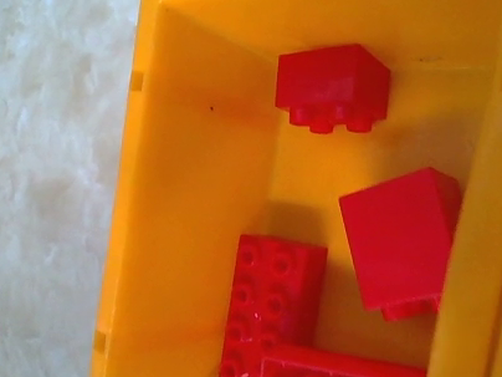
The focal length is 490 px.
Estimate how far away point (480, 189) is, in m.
0.098
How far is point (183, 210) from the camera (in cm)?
17.7
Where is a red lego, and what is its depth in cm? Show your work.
Location: (333, 86)
Edges: (277, 88), (389, 88)
Apparent size = 389 − 277 = 112 px
Actual size ≈ 4.2 cm
Distance from the camera = focal length × actual size / apparent size = 490 × 4.2 / 112 = 18.4 cm
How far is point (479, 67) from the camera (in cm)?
16.6
